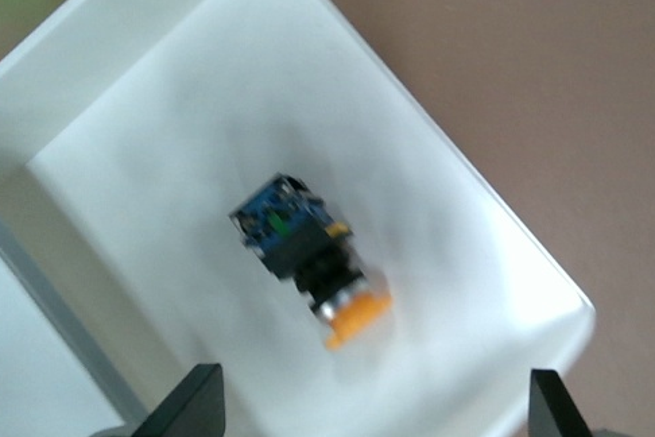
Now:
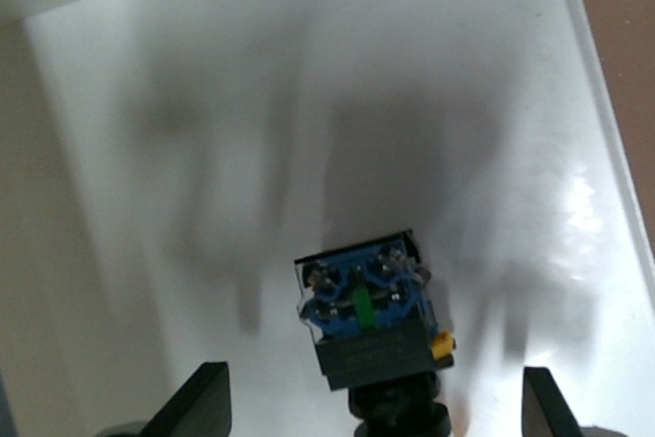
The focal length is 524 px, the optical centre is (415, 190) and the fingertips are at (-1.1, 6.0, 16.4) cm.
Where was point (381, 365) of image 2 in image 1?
[301, 252]
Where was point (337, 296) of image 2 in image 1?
[261, 225]
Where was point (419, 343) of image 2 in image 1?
[317, 229]
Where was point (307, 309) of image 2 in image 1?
[248, 241]
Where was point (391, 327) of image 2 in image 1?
[298, 227]
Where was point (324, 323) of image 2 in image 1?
[260, 244]
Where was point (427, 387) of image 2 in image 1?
[335, 253]
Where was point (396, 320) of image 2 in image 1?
[300, 222]
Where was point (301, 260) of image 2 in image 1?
[232, 215]
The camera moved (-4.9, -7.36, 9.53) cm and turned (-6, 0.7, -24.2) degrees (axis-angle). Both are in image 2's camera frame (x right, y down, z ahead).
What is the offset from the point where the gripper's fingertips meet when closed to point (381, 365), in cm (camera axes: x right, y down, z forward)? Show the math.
Match in image 1: (301, 252)
Lens distortion: small
Corrected for the turn = (301, 252) rotated by (6, -0.7, 24.2) degrees = (291, 145)
Disparity in y = 145 - 365 = -220 px
Pixels from centre = 145 - 190 = -45 px
Depth = (focal length × move down - pixels from centre × move ahead) / disparity = (524 × (-7.36) - (-45) × 9.53) / (-220) = (-3856.64 - (-428.85)) / (-220) = -3427.79 / (-220) = 15.6 cm
Right of the camera = (x - centre x) × depth / focal length = (381 - 415) × 15.6 / 524 = -1.0 cm
Down from the camera = (y - centre y) × depth / focal length = (365 - 190) × 15.6 / 524 = 5.2 cm
Offset = (right, down, depth) - fingertips = (-1.0, 5.2, 15.6) - (-1.1, 6.0, 16.4) = (0.1, -0.8, -0.8) cm
Is that point where the fingertips would close? yes
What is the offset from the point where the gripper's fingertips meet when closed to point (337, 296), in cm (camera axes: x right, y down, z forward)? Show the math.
Match in image 1: (261, 225)
Lens distortion: small
Corrected for the turn = (261, 225) rotated by (6, -0.7, 24.2) degrees = (264, 104)
Disparity in y = 104 - 296 = -192 px
Pixels from centre = 104 - 190 = -86 px
Depth = (focal length × move down - pixels from centre × move ahead) / disparity = (524 × (-7.36) - (-86) × 9.53) / (-192) = (-3856.64 - (-819.58)) / (-192) = -3037.06 / (-192) = 15.8 cm
Right of the camera = (x - centre x) × depth / focal length = (337 - 415) × 15.8 / 524 = -2.4 cm
Down from the camera = (y - centre y) × depth / focal length = (296 - 190) × 15.8 / 524 = 3.2 cm
Offset = (right, down, depth) - fingertips = (-2.4, 3.2, 15.8) - (-1.1, 6.0, 16.4) = (-1.3, -2.8, -0.6) cm
Is that point where the fingertips would close? no
